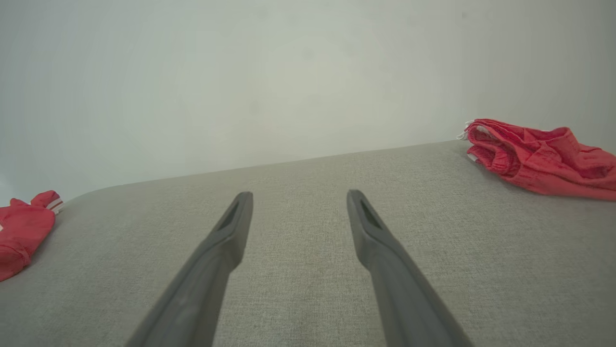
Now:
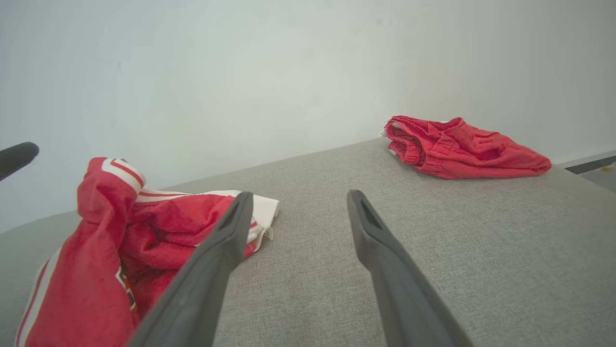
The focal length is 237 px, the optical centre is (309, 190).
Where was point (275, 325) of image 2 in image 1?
[354, 323]
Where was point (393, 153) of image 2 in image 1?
[473, 159]
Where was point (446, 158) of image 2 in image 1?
[543, 171]
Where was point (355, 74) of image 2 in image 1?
[428, 71]
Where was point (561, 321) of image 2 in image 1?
out of view
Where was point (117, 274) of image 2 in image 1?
hidden
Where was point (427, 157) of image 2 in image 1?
[522, 167]
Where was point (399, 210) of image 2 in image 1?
[486, 222]
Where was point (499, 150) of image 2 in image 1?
[606, 169]
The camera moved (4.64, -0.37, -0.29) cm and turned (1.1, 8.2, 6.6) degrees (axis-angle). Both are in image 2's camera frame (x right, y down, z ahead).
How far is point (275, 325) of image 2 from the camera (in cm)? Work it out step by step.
Match in image 1: (354, 323)
Lens distortion: small
Corrected for the turn = (354, 323) rotated by (-1.1, -8.2, -6.6) degrees = (335, 322)
Disparity in x = 335 - 275 = 60 px
Pixels from centre = 335 - 309 = 26 px
Depth = (focal length * move right - pixels from centre * move ahead) / disparity = (237 * 4.64 - 26 * (-0.29)) / 60 = (1099.68 - (-7.54)) / 60 = 1107.22 / 60 = 18.5 cm
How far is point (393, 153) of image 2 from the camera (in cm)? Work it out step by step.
Match in image 1: (473, 159)
Lens distortion: small
Corrected for the turn = (473, 159) rotated by (-1.1, -8.2, -6.6) degrees = (423, 151)
Disparity in x = 423 - 393 = 30 px
Pixels from centre = 423 - 309 = 114 px
Depth = (focal length * move right - pixels from centre * move ahead) / disparity = (237 * 4.64 - 114 * (-0.29)) / 30 = (1099.68 - (-33.06)) / 30 = 1132.74 / 30 = 37.8 cm
